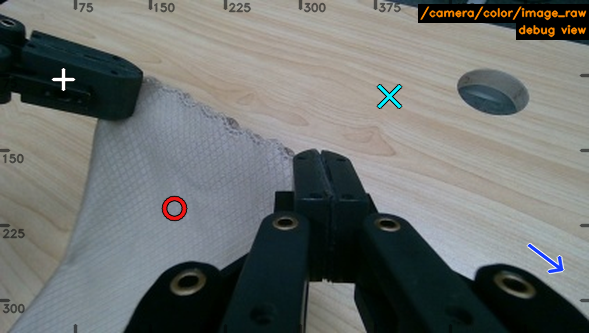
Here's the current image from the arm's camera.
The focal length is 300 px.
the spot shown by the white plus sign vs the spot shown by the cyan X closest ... The spot shown by the white plus sign.
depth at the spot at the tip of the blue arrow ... 6.3 in.
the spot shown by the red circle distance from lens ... 6.0 in.
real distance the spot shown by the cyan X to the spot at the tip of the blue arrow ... 5.9 in.
